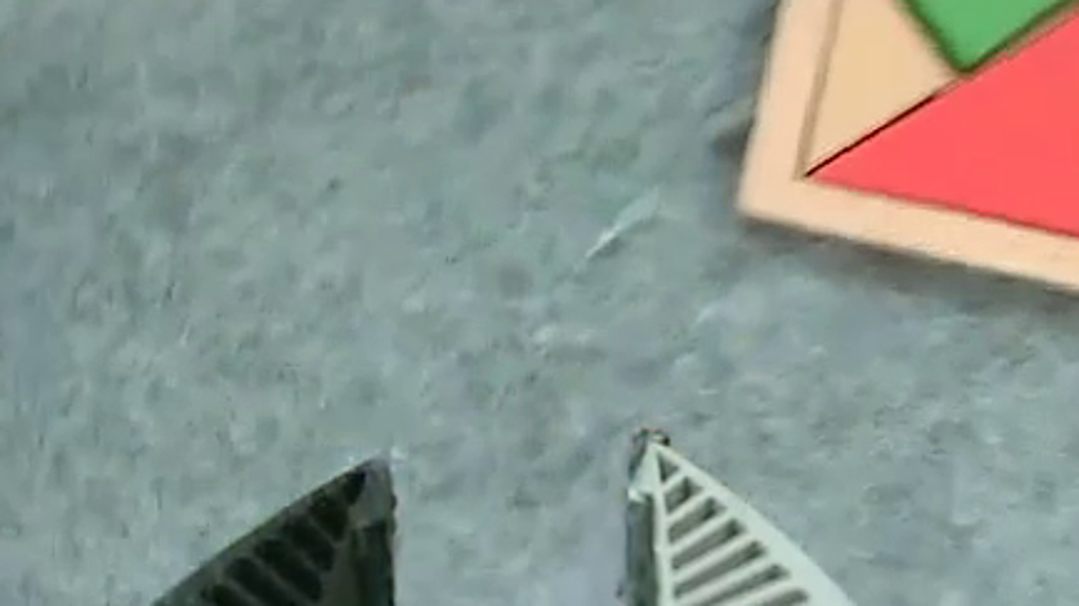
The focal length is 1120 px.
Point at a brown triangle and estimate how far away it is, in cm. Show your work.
Location: (883, 66)
Edge pixels: (828, 59), (942, 86)
Span in the image = √((942 - 828)² + (86 - 59)²) = 117 px
Physical span ≈ 2.3 cm
Depth = focal length · physical span / span in the image = 1120 · 2.3 / 117 = 22.0 cm
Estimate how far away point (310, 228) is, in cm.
25.0
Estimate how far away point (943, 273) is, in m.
0.23
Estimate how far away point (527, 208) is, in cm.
24.3
